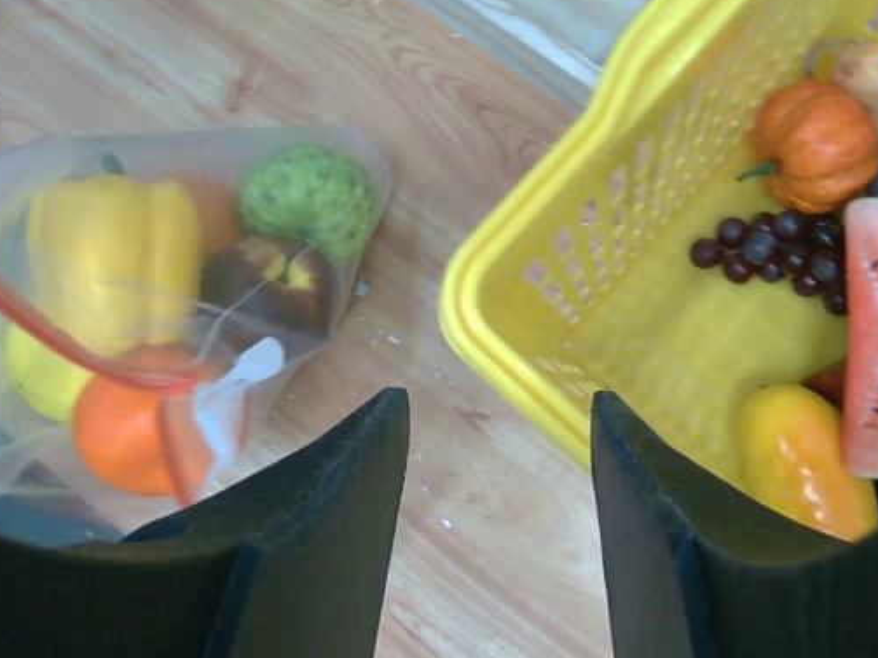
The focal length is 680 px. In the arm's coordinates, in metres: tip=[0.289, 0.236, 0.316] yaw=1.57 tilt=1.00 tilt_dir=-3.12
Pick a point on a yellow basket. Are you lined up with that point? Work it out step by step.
Yellow basket: at (728, 25)
Going straight down, the gripper lands at: (511, 409)
Error right in the image ≈ 0.075 m
Error up in the image ≈ 0.132 m
Image right, in the arm's axes = (cos(yaw), sin(yaw)) = (cos(1.57), sin(1.57)) = (0.001, 1.000)
Image up, in the arm's axes = (-sin(yaw), cos(yaw)) = (-1.000, 0.001)
Move = error right × image right + error up × image up = 0.075 × (0.001, 1.000) + 0.132 × (-1.000, 0.001) = (-0.132, 0.075) m
Goal = tip + move = (0.289, 0.236) + (-0.132, 0.075) = (0.157, 0.311) m
Distance to move = √((-0.132)² + 0.075²) = 0.152 m
Lined up (within 0.02 m)? 0.152 ≥ 0.02, so no
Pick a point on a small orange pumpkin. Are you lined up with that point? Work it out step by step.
Small orange pumpkin: at (814, 131)
Going straight down, the gripper lands at: (511, 409)
Error right in the image ≈ 0.162 m
Error up in the image ≈ 0.156 m
Image right, in the arm's axes = (cos(yaw), sin(yaw)) = (cos(1.57), sin(1.57)) = (0.001, 1.000)
Image up, in the arm's axes = (-sin(yaw), cos(yaw)) = (-1.000, 0.001)
Move = error right × image right + error up × image up = 0.162 × (0.001, 1.000) + 0.156 × (-1.000, 0.001) = (-0.156, 0.162) m
Goal = tip + move = (0.289, 0.236) + (-0.156, 0.162) = (0.133, 0.398) m
Distance to move = √((-0.156)² + 0.162²) = 0.225 m
Lined up (within 0.02 m)? 0.225 ≥ 0.02, so no
